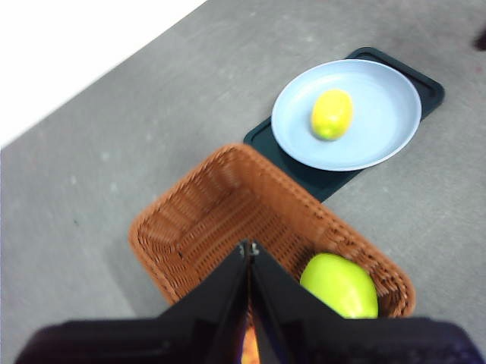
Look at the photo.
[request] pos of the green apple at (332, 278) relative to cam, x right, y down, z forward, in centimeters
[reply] [7.9, 9.1, 32.7]
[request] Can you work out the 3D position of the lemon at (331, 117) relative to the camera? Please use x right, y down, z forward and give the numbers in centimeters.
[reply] [11.0, -8.7, 45.9]
